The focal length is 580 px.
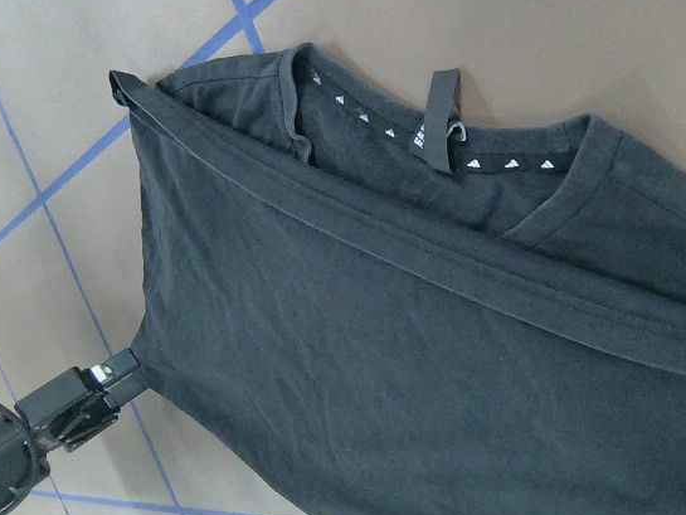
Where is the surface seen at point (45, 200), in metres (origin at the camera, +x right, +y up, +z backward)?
(-0.331, 0.063, -0.651)

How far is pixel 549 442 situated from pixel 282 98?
270mm

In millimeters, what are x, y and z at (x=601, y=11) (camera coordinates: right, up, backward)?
(115, 109, -261)

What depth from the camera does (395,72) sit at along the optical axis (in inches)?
12.96

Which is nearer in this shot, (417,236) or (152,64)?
(417,236)

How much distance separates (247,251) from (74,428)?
282mm

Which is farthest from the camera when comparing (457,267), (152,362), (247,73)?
(152,362)

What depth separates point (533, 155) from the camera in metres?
0.289

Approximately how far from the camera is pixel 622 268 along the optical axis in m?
0.285

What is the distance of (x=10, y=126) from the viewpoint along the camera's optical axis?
0.651 meters

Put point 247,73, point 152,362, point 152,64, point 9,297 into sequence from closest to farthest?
point 247,73 < point 152,64 < point 152,362 < point 9,297

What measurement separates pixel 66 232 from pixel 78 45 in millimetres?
213

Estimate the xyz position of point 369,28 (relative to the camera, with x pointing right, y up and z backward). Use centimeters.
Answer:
(1.5, 13.0, -33.2)

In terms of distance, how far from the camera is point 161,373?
58.3 centimetres

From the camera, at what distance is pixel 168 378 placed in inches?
22.86

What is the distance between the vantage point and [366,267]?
1.242 ft

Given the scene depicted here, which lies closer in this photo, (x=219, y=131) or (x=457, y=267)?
(x=457, y=267)

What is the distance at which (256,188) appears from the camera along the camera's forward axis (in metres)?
0.416

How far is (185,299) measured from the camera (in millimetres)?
524

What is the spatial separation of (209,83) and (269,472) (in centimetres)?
33.8

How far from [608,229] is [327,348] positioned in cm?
21.6

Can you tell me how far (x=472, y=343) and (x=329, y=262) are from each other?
113mm

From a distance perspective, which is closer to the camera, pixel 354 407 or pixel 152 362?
pixel 354 407
